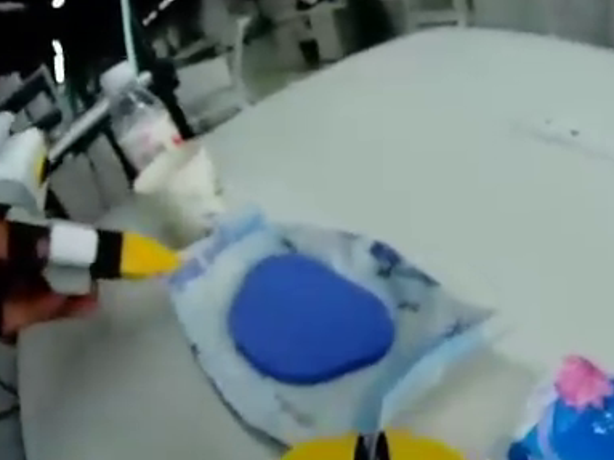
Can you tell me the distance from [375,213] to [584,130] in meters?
0.246

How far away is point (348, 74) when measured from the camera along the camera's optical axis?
22.84 inches

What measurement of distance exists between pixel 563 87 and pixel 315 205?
0.388 m

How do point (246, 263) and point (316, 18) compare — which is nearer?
point (246, 263)

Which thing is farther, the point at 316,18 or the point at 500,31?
the point at 316,18

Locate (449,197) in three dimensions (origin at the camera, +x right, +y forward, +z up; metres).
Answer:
(0.103, 0.234, 0.026)

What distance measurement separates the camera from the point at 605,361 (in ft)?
0.352

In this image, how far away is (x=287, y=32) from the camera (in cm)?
396.0

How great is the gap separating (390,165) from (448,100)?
0.537 ft

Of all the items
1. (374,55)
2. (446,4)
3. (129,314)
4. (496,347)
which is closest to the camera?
(496,347)

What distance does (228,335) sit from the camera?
195 millimetres

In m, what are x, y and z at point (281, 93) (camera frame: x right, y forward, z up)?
(-0.054, 0.607, 0.258)

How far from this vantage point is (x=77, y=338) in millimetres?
270

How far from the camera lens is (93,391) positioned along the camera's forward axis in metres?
0.211

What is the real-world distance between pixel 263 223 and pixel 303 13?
14.538ft

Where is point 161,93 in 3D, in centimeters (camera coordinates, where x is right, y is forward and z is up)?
(-27.5, 55.6, 25.8)

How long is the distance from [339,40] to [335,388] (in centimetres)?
416.6

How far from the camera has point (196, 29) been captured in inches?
151.42

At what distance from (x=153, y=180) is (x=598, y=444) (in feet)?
1.092

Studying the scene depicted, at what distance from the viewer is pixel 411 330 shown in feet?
0.507

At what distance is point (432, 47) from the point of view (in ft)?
2.053

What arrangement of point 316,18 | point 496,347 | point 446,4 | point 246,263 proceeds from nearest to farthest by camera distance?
1. point 496,347
2. point 246,263
3. point 446,4
4. point 316,18

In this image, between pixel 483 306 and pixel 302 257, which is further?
pixel 302 257
